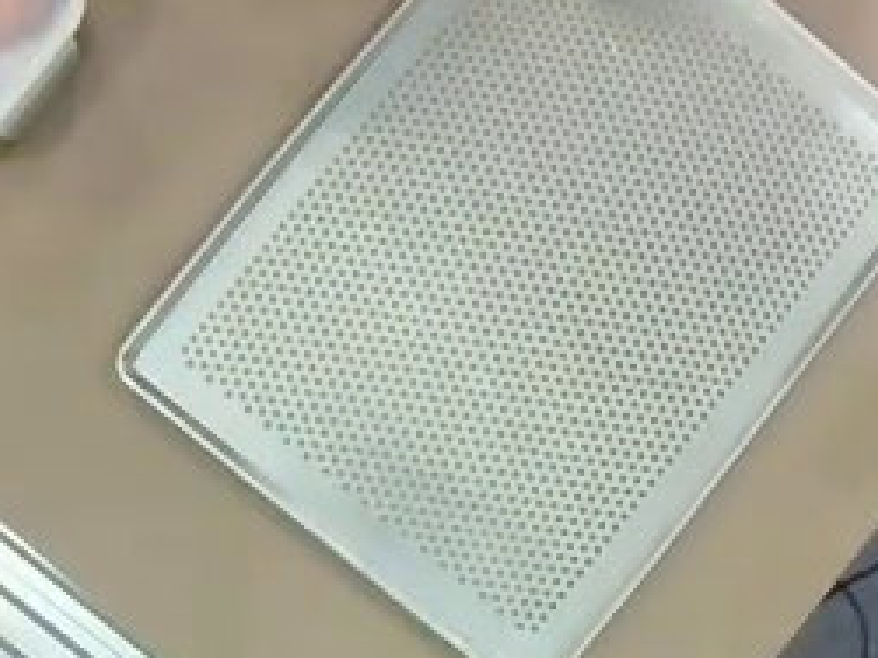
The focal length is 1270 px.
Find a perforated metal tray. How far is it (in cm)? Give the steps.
Pixel: (536, 271)
Edges: (328, 95), (750, 435)
Apparent size = sqrt((750 - 328)^2 + (435 - 95)^2) = 542 px
Physical size ≈ 30.6 cm
Distance = focal length * physical size / apparent size = 1270 * 30.6 / 542 = 71.7 cm
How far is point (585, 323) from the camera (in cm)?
69.6
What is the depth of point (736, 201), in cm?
69.0
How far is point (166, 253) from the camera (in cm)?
70.1
